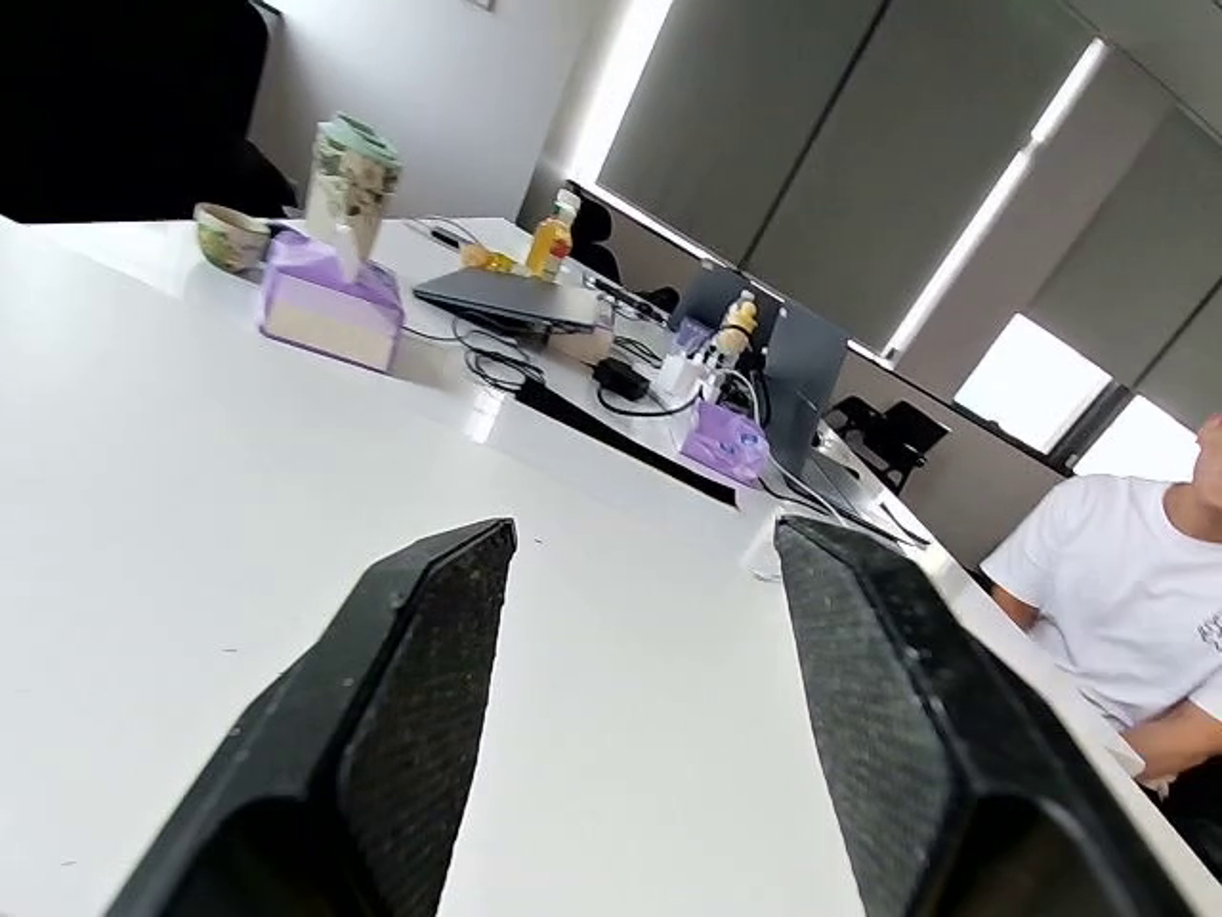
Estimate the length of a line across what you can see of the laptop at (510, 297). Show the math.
Actual size ~ 25.0 cm
Edge pixels: (422, 284), (597, 311)
Size in pixels = sqrt((597 - 422)**2 + (311 - 284)**2) = 177 px
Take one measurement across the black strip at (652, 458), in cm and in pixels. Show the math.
Actual size ~ 28.8 cm
Edge pixels: (522, 387), (736, 504)
Size in pixels = sqrt((736 - 522)**2 + (504 - 387)**2) = 244 px
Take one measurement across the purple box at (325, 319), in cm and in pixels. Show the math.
Actual size ~ 7.2 cm
Edge pixels: (316, 350), (343, 266)
Size in pixels = sqrt((343 - 316)**2 + (350 - 266)**2) = 88 px
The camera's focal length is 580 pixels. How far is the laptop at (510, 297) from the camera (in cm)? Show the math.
Depth = focal length * actual size / size in pixels = 580 * 25.0 / 177 = 81.9 cm
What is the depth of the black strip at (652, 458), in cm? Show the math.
Depth = focal length * actual size / size in pixels = 580 * 28.8 / 244 = 68.5 cm
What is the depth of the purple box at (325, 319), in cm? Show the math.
Depth = focal length * actual size / size in pixels = 580 * 7.2 / 88 = 47.5 cm
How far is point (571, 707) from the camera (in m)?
0.298
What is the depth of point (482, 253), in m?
1.069
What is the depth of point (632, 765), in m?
0.287
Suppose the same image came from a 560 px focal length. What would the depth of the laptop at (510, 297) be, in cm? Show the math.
Depth = focal length * actual size / size in pixels = 560 * 25.0 / 177 = 79.1 cm
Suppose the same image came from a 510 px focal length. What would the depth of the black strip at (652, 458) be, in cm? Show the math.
Depth = focal length * actual size / size in pixels = 510 * 28.8 / 244 = 60.2 cm
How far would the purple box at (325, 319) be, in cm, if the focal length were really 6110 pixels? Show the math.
Depth = focal length * actual size / size in pixels = 6110 * 7.2 / 88 = 499.9 cm
